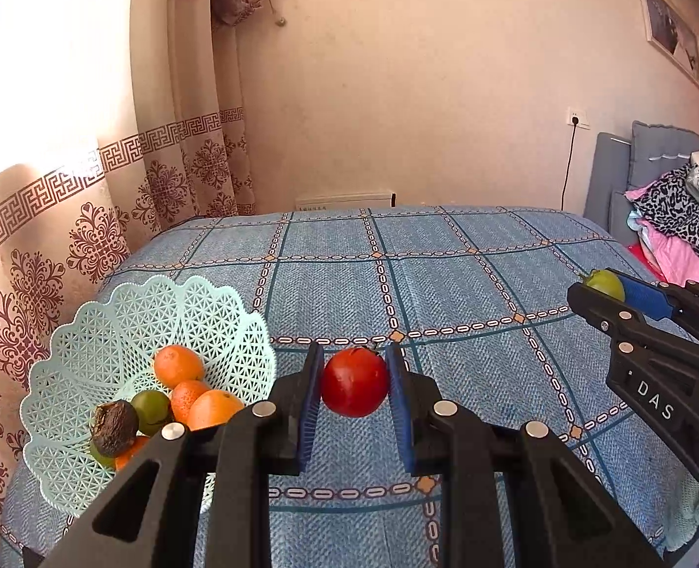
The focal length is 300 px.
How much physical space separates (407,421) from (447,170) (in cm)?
128.3

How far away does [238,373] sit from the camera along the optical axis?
0.206 meters

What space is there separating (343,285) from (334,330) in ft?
0.207

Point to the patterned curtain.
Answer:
(61,230)

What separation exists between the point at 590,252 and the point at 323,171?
1035 mm

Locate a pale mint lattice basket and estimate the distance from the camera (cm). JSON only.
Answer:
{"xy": [110, 318], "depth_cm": 21.2}

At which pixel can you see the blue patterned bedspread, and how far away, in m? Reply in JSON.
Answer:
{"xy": [454, 289], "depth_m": 0.305}

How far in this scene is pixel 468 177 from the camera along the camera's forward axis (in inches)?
47.16

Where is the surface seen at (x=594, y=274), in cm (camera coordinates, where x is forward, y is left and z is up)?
(13.4, -14.2, 0.4)

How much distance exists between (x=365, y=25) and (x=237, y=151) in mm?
699

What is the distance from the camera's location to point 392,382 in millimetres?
104

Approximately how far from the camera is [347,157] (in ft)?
3.741

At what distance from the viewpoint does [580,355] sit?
219mm

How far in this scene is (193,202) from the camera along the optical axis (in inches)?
26.93

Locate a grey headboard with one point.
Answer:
(616, 176)

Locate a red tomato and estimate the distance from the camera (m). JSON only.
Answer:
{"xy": [354, 382], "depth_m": 0.103}

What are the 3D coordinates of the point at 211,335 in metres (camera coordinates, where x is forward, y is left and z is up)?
(0.232, 0.116, -0.044)

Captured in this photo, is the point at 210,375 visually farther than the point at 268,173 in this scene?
No

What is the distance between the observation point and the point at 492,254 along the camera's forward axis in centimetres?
36.1

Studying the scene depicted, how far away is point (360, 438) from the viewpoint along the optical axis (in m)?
0.184

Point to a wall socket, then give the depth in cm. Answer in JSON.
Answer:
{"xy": [577, 119], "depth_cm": 100.1}

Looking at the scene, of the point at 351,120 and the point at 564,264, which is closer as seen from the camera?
the point at 564,264

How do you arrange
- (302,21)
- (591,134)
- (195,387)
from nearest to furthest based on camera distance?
(195,387), (302,21), (591,134)
